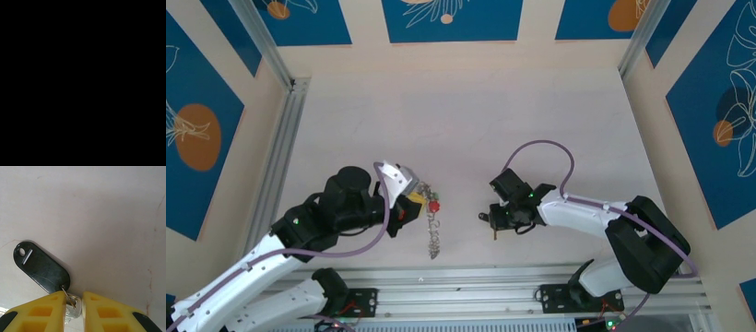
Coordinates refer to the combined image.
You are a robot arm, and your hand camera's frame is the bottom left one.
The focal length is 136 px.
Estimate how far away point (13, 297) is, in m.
0.113
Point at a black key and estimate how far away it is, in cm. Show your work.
Position in the image: (42, 270)
Edge pixels: (16, 246), (67, 290)
Size in pixels = sqrt((67 - 16)**2 + (290 - 246)**2) = 67 px
Actual size ~ 4.9 cm
Depth = focal length * actual size / size in pixels = 136 * 4.9 / 67 = 9.9 cm
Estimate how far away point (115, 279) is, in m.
0.088
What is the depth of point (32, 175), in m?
0.088
